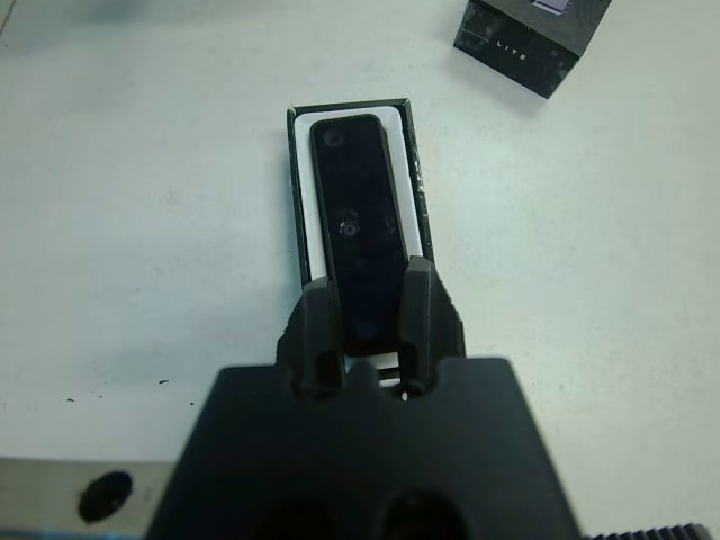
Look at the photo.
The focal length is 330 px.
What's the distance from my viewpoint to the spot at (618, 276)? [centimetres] 14.9 cm
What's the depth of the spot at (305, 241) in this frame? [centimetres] 12.3 cm
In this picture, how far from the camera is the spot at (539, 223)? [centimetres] 15.1 cm
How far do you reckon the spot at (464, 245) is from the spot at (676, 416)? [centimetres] 11.7 cm
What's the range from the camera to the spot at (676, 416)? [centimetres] 14.0 cm
